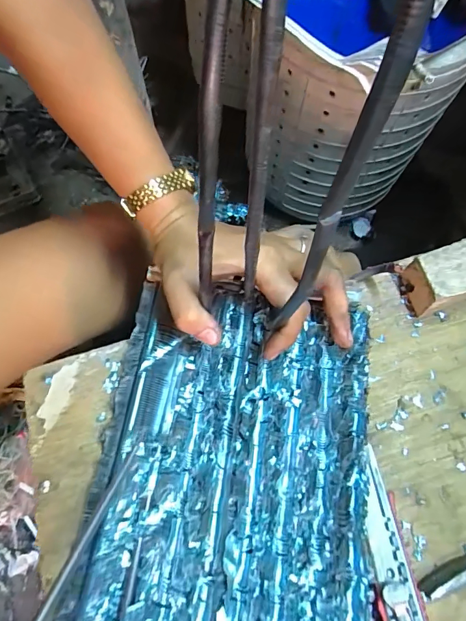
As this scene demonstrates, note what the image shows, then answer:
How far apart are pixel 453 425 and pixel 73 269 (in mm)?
358

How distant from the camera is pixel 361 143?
0.381ft

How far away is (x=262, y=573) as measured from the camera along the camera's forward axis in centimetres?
24.0

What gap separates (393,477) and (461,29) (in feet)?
1.374

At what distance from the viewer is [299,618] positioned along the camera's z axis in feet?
0.760

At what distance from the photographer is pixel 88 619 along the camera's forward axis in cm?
23.4

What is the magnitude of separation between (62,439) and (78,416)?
17mm

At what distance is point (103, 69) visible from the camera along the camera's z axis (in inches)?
9.31

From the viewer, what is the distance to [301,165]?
541mm

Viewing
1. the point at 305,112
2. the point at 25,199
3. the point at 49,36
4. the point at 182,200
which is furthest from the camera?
the point at 25,199

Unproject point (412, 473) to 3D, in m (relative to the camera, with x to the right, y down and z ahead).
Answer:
(0.121, 0.109, 0.276)

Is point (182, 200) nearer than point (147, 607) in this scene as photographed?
No

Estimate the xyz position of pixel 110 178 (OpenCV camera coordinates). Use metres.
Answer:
(-0.083, -0.091, 0.270)

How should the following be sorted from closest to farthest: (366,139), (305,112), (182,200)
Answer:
(366,139) < (182,200) < (305,112)

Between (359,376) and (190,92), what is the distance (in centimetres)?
102.7

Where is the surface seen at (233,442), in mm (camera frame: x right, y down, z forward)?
(1, 82, 264)

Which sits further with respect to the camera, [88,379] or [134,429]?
[88,379]

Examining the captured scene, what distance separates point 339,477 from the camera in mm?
251

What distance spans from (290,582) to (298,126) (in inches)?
17.97

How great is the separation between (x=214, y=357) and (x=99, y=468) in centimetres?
9.7

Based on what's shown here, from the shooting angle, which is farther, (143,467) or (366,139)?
(143,467)

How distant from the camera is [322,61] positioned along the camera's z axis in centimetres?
36.9

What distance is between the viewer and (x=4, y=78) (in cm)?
85.1
